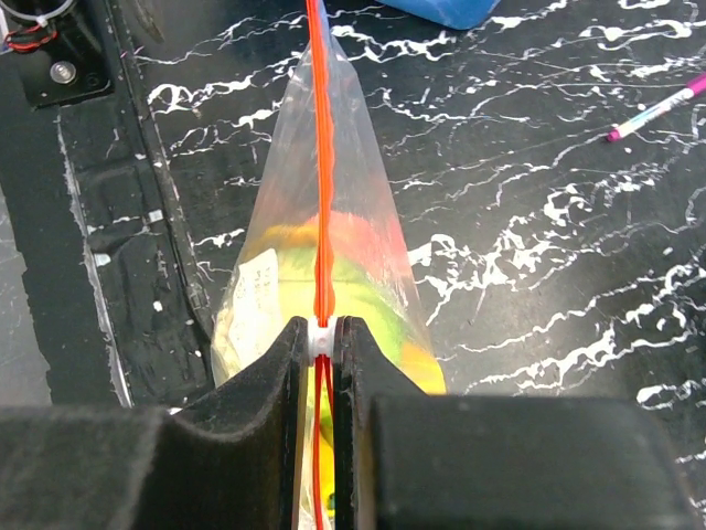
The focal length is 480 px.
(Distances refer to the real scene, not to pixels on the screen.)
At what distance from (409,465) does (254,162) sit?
15.92 inches

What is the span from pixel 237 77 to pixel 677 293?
1.460 ft

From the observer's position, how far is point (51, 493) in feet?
0.10

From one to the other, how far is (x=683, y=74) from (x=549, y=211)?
20.9cm

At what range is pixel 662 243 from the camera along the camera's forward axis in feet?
1.46

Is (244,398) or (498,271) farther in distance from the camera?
(498,271)

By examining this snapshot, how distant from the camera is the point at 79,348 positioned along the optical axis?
0.37 meters

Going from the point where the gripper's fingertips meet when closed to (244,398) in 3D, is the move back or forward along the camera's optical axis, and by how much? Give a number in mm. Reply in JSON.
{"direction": "back", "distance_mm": 65}

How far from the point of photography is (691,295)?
0.44 m

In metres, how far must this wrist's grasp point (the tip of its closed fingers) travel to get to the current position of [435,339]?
0.27

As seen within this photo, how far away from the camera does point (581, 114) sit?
1.492ft

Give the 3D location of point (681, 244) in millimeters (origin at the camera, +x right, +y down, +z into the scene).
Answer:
(308, -19, 446)

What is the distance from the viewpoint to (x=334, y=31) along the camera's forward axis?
439 mm

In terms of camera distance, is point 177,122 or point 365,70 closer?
point 177,122

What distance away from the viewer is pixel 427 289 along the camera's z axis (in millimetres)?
412

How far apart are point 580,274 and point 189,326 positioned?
34.4 cm

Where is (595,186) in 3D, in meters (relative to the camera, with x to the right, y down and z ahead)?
(0.226, -0.073, 0.445)

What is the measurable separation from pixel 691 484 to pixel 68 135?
61.2 centimetres

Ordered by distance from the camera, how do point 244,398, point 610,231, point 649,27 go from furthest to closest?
point 649,27 → point 610,231 → point 244,398

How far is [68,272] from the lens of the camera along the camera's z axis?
15.00 inches

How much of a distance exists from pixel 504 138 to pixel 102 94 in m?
0.36

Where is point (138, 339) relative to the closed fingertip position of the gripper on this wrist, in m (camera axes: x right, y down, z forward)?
(-0.163, 0.041, 0.232)

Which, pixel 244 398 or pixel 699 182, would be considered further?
pixel 699 182

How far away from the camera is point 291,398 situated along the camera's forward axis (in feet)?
0.30

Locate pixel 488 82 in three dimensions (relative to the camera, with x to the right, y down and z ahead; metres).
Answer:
(0.127, -0.171, 0.449)

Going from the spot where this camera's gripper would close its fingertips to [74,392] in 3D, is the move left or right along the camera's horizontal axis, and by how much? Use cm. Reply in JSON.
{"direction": "left", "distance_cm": 20.8}

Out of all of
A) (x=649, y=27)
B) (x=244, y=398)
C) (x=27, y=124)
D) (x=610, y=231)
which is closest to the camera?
(x=244, y=398)
